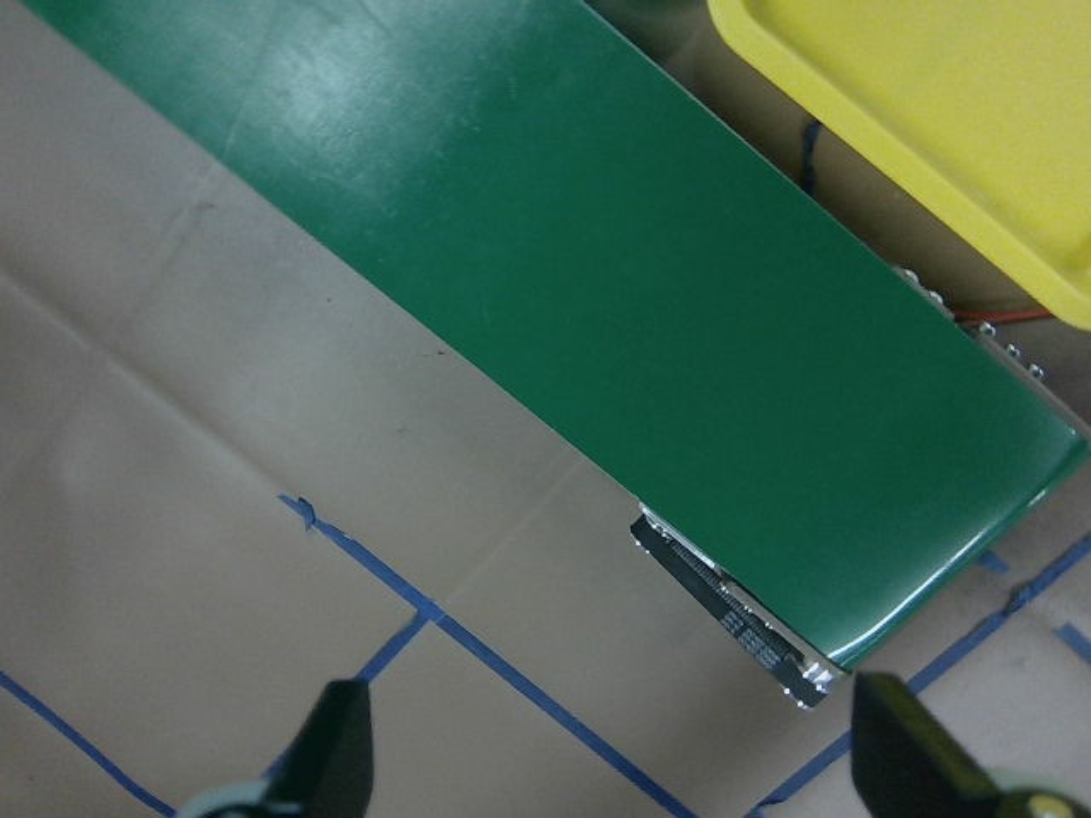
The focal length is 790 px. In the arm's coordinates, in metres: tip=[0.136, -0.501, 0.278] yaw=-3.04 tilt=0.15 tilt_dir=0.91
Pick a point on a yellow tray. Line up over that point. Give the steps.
Yellow tray: at (964, 94)
Where the gripper would land: (624, 445)
Gap right in the picture ≈ 0.158 m
Gap up in the picture ≈ 0.158 m
Picture right, in the arm's axes = (cos(yaw), sin(yaw)) = (cos(-3.04), sin(-3.04)) = (-0.995, -0.101)
Picture up, in the arm's axes = (-sin(yaw), cos(yaw)) = (0.101, -0.995)
Move = gap right × picture right + gap up × picture up = 0.158 × (-0.995, -0.101) + 0.158 × (0.101, -0.995) = (-0.141, -0.173) m
Goal = tip + move = (0.136, -0.501) + (-0.141, -0.173) = (-0.005, -0.674) m
Length of the move = √((-0.141)² + (-0.173)²) = 0.223 m
Lined up already (within 0.02 m)? 0.223 ≥ 0.02, so no
